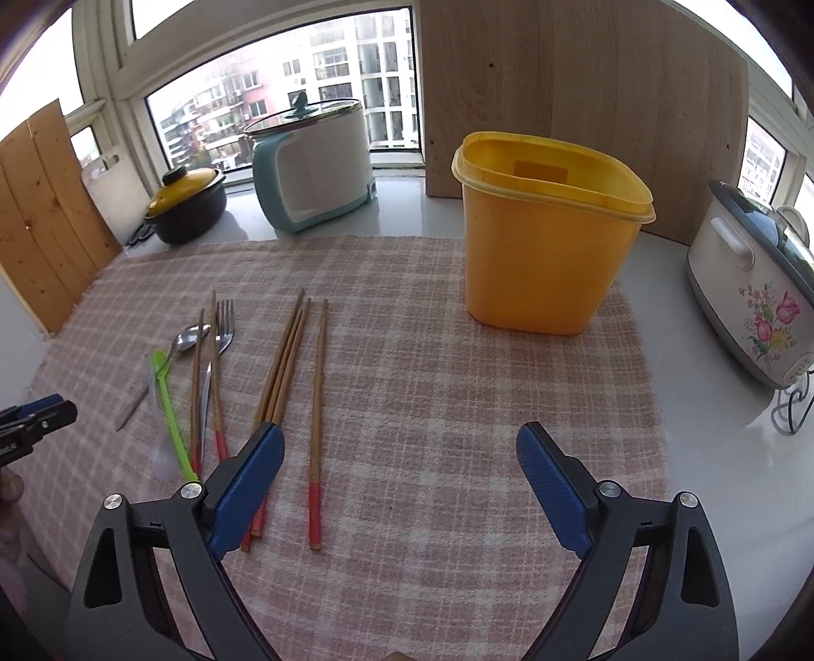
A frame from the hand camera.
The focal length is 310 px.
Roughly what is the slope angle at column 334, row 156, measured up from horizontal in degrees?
90
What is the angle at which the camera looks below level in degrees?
50
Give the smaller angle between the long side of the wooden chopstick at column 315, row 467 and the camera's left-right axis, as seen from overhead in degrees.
85
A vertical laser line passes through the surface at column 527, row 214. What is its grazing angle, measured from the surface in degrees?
7
